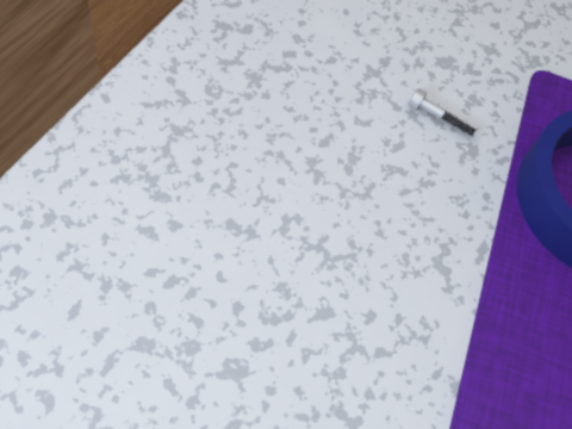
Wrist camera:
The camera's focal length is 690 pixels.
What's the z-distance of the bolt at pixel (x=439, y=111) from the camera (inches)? 15 in
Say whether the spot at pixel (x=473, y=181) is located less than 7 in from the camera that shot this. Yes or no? no
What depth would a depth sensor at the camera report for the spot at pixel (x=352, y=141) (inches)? 15 in
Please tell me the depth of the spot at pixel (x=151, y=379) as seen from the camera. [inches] 12 in
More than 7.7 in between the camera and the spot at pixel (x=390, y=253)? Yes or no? yes
